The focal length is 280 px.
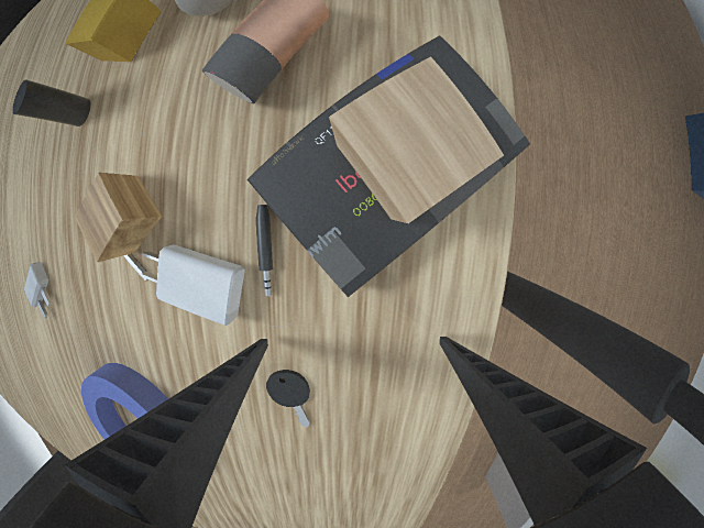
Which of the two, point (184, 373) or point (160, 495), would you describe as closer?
point (160, 495)

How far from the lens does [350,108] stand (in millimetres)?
70

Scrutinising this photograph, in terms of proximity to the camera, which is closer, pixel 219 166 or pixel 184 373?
pixel 219 166

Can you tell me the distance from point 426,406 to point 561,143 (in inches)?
54.29

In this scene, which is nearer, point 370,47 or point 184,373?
point 370,47

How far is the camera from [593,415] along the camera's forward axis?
4.148 feet

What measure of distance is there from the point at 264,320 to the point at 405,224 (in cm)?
9.1

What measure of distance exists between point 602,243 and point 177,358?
1.677 m

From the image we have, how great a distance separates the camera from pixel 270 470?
0.564 feet

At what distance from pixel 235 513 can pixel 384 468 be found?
7.26 inches

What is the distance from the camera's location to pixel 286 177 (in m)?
0.111

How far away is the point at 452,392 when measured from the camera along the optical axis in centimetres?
15.5

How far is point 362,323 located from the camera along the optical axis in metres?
0.146

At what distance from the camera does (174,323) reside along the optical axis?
14.8cm

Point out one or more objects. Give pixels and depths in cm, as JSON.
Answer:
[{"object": "plug", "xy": [197, 283], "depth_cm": 12.5}, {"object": "block", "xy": [116, 216], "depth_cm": 10.1}, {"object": "battery", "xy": [264, 45], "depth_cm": 9.2}, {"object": "cube", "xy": [414, 140], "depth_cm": 7.2}, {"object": "key", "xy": [289, 392], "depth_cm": 15.1}, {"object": "box", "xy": [342, 197], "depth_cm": 11.2}]

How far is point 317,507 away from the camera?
18.3 centimetres

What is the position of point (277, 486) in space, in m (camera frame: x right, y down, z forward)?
(-0.063, 0.188, 0.177)

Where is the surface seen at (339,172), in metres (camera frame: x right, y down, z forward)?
(-0.005, -0.038, 0.110)
